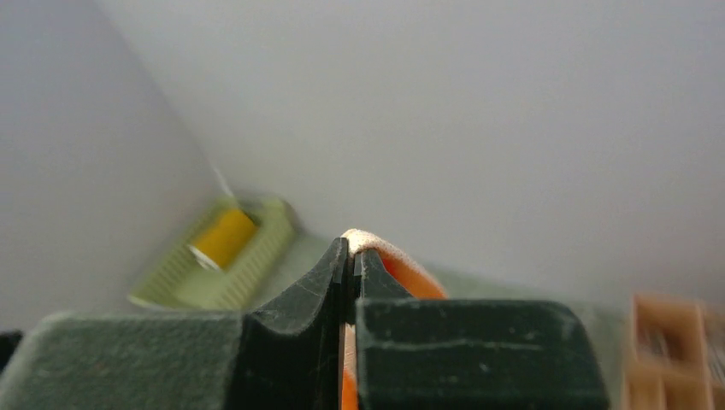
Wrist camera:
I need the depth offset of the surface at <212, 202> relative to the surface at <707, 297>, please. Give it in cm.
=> 42.7 centimeters more distance.
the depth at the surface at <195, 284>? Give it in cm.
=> 79.4 centimeters.
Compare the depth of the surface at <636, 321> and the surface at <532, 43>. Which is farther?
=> The surface at <636, 321>, it's more distant.
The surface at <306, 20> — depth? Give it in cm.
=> Depth: 44.6 centimeters.
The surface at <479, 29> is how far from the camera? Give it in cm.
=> Around 35.5 centimeters.
